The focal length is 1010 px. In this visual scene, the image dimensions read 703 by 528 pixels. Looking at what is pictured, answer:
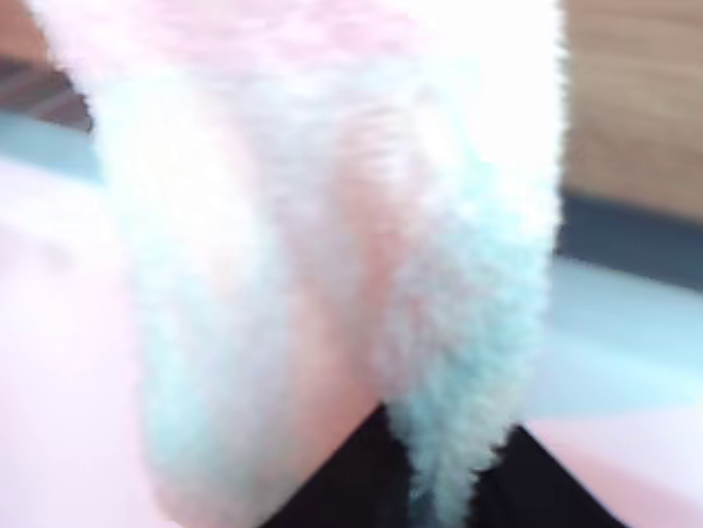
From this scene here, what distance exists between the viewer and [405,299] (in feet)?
0.420

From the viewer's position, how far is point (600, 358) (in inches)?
6.61

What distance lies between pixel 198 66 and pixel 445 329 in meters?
0.058

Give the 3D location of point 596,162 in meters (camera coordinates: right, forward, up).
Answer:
(0.034, 0.140, 0.014)

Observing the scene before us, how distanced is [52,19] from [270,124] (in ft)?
0.140

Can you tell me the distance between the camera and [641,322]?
0.523 ft

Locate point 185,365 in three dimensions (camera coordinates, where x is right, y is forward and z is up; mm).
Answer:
(-28, 175, -17)

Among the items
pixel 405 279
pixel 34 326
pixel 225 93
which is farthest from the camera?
pixel 34 326

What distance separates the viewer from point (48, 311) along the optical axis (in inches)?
12.74

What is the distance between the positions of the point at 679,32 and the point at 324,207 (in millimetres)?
53

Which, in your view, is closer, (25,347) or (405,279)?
(405,279)

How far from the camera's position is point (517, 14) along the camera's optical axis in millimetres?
132

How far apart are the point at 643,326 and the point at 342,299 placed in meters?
0.051

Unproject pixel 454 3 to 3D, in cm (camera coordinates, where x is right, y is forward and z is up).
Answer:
(1.4, 13.5, 3.5)

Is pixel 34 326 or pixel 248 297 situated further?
pixel 34 326

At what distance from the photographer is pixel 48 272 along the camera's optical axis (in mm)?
306

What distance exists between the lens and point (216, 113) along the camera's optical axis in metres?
0.151

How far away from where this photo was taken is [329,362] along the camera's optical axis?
0.150m

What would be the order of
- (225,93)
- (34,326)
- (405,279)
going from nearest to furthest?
1. (405,279)
2. (225,93)
3. (34,326)

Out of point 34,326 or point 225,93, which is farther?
point 34,326

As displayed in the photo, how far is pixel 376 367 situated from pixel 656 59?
0.176 feet

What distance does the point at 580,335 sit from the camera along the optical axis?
16.9 centimetres
